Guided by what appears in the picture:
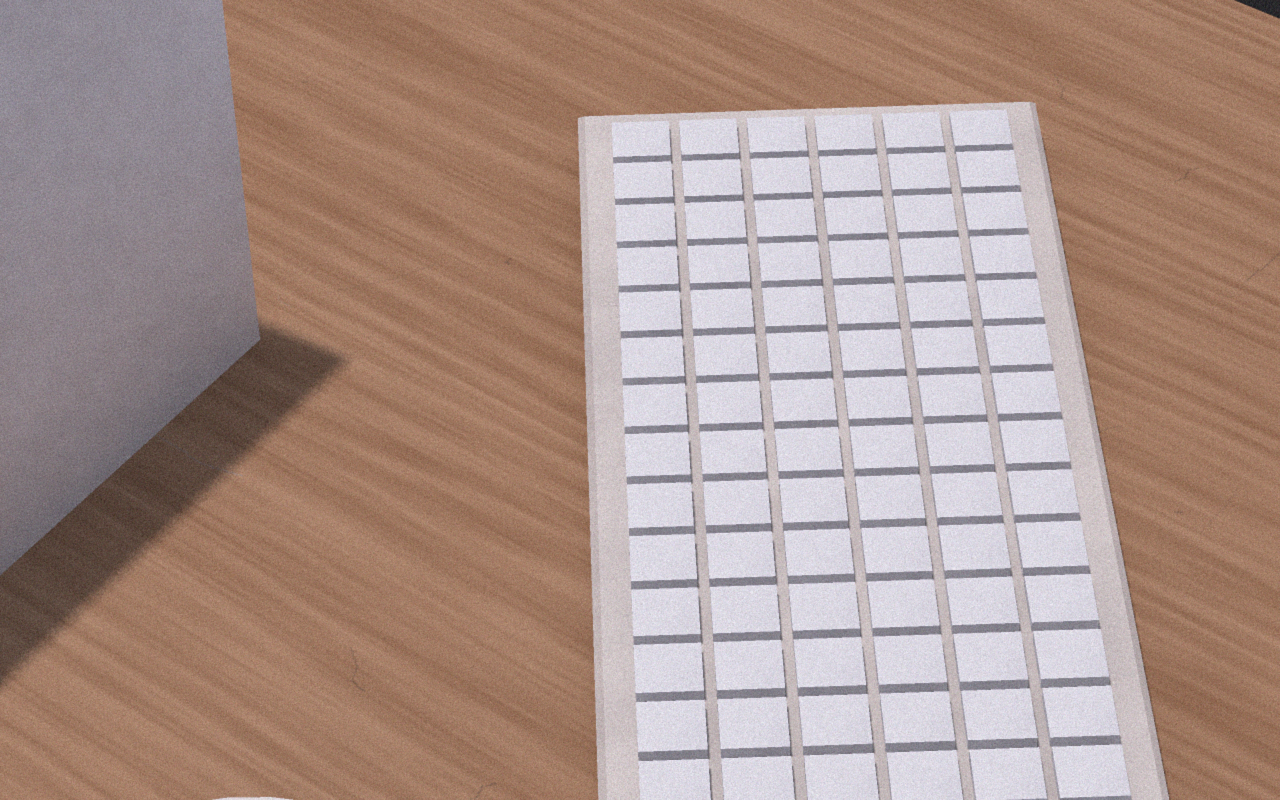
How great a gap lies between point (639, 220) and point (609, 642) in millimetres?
160

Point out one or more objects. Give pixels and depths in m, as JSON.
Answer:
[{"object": "keyboard", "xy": [847, 467], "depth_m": 0.915}]

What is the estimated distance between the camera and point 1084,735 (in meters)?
0.839

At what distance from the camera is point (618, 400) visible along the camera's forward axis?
0.936 m

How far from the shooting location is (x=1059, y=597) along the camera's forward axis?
34.39 inches

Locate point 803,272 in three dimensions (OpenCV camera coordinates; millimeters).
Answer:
(44, -34, 970)

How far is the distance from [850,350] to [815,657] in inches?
4.47

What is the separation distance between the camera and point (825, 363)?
94.1 centimetres

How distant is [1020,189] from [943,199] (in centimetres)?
2.3

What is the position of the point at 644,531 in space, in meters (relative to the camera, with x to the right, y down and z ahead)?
(0.001, 0.032, 0.896)

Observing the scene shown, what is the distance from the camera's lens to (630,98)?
1060 mm

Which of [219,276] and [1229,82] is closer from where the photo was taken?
[219,276]

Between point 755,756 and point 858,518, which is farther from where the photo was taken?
point 858,518

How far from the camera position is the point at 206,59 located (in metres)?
0.911

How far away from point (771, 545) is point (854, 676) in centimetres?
4.9

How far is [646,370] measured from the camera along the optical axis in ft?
3.085

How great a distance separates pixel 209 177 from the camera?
36.64 inches

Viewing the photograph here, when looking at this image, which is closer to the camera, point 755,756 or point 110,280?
point 755,756
